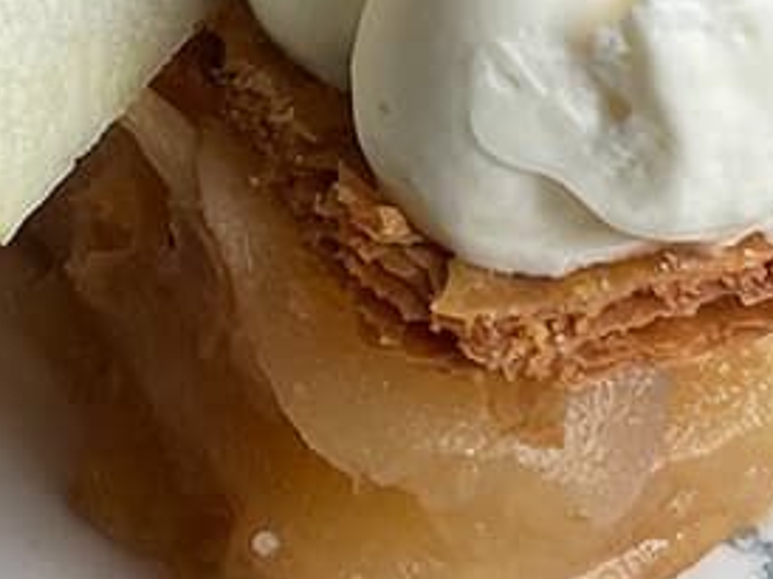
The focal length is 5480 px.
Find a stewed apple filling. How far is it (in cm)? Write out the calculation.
Pixel: (382, 433)
Endpoints: (60, 343), (760, 518)
Span in pixels = sqrt((760 - 60)^2 + (518 - 343)^2) = 722 px
Actual span: about 4.0 cm
Depth = focal length * actual span / span in pixels = 5480 * 4.0 / 722 = 30.4 cm
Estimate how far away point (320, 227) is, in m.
0.298
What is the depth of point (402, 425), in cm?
30.0
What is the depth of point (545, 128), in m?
0.287
